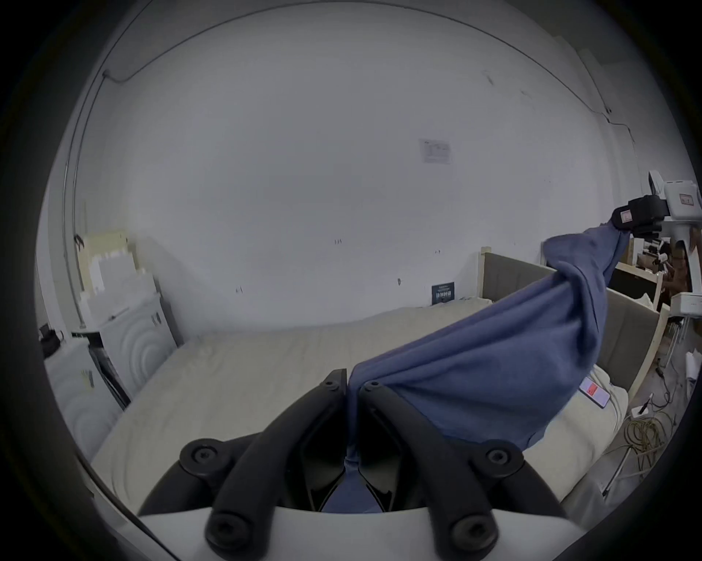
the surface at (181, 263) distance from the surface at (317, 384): 1.159 meters.
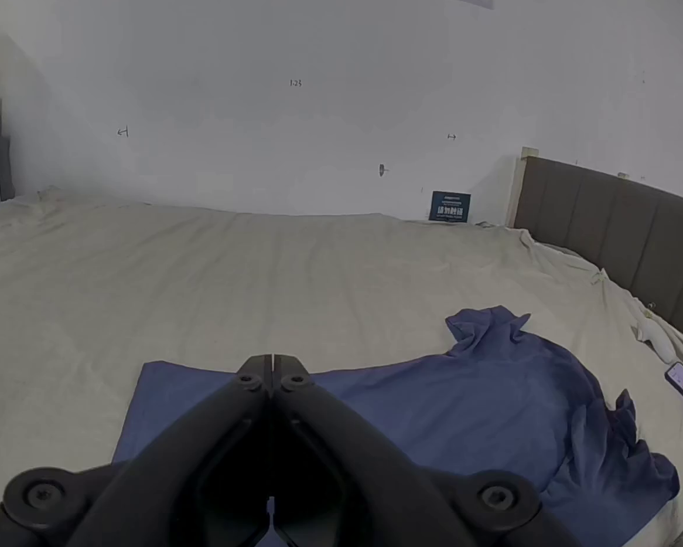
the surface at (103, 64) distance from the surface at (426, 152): 1.273 meters.
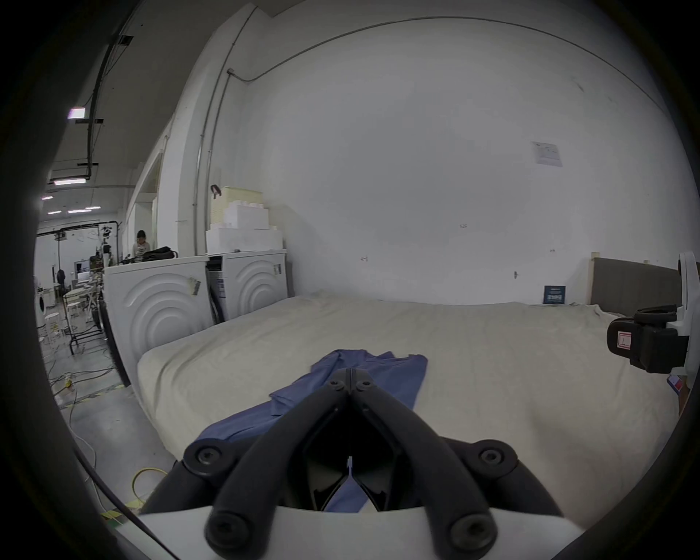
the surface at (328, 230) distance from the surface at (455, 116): 1.219 meters.
